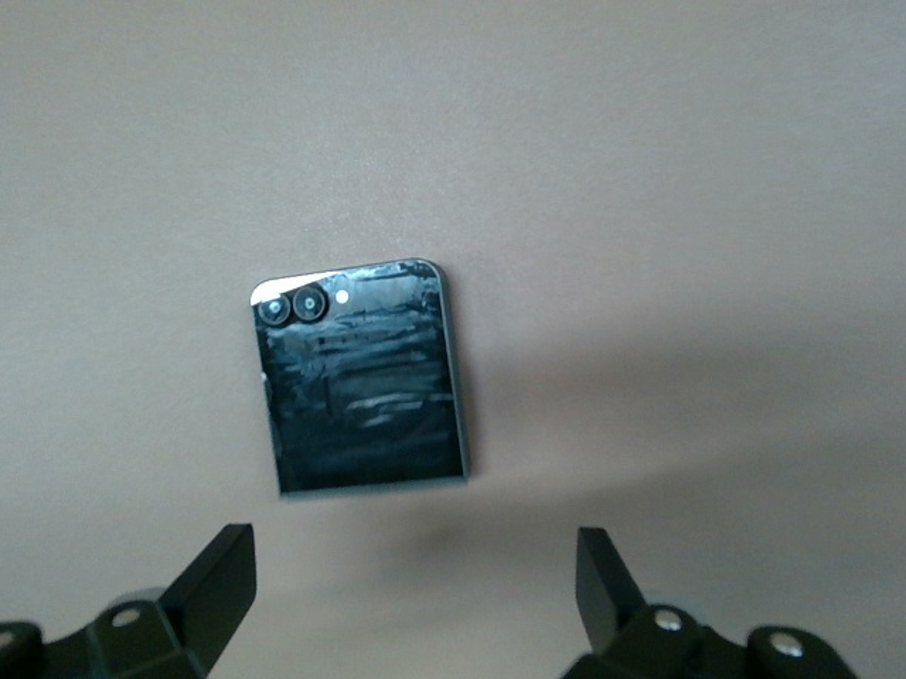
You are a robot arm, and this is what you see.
(1) width of the phone, in mm? No need to be exact.
Solution: 75
(2) Give me the range from the camera to the phone. Give it in mm. No need to be exact.
Solution: 209
